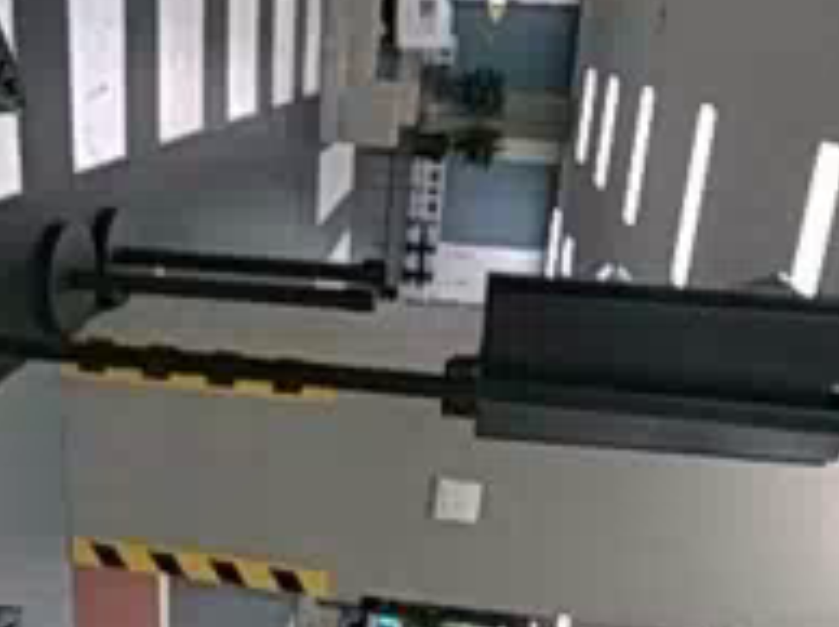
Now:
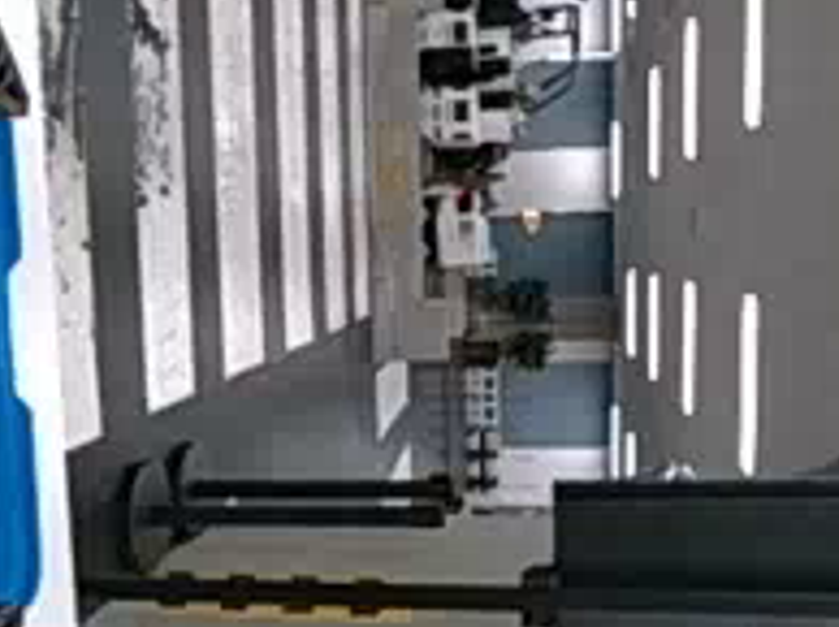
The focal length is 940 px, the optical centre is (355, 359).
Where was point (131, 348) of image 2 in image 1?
[57, 101]
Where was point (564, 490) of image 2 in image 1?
[497, 282]
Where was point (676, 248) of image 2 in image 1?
[641, 50]
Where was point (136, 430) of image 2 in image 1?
[58, 189]
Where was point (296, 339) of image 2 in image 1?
[238, 109]
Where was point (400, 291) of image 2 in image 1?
[351, 70]
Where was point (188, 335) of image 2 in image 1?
[120, 93]
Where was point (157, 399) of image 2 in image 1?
[84, 159]
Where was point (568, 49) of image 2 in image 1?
out of view
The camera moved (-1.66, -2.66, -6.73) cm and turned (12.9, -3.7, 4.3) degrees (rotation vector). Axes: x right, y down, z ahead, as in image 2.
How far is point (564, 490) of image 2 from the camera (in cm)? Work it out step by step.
Match in image 1: (497, 282)
Lens distortion: small
Corrected for the turn = (497, 282) rotated by (-12.9, 3.7, -4.3) degrees = (563, 482)
Parallax in y = 482 − 490 = -8 px, too small to triangulate
Estimated depth ≈ 185.5 cm
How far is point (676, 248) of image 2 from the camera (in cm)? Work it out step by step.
Match in image 1: (641, 50)
Lens distortion: small
Corrected for the turn = (641, 50) rotated by (-12.9, 3.7, -4.3) degrees = (677, 246)
Parallax in y = 246 − 248 = -2 px, too small to triangulate
Estimated depth ≈ 843.4 cm
